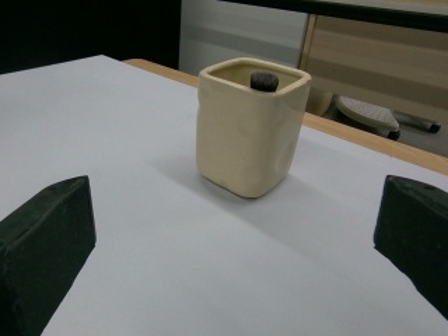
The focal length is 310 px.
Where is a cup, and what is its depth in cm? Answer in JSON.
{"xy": [248, 118], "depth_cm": 23.6}
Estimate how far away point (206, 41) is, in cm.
171.9
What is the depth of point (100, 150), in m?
0.348
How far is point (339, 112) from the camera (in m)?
1.967
